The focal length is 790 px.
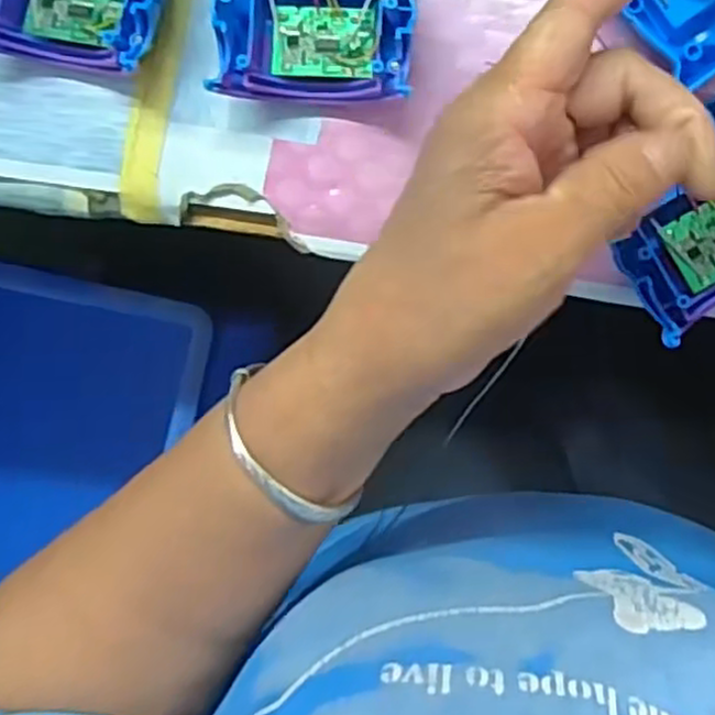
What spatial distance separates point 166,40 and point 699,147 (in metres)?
0.242

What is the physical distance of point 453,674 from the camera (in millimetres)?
253

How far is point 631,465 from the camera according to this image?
0.448 metres

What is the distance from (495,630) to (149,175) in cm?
23.3

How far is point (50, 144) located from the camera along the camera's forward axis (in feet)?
1.195

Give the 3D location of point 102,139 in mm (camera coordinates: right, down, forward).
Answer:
(-112, -101, 360)

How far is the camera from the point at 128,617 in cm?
29.2

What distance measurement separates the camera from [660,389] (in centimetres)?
44.4

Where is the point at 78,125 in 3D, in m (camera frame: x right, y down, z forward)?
(-0.124, -0.108, 0.363)

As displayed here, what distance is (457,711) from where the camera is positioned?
24.2 centimetres

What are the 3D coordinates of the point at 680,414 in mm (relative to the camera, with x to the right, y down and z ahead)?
(184, 30, 441)

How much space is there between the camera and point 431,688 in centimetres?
25.0

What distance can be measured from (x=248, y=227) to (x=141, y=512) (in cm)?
12.5

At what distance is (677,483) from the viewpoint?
0.439 m

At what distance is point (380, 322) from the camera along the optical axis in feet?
0.751

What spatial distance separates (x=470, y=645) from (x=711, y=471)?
0.235 metres
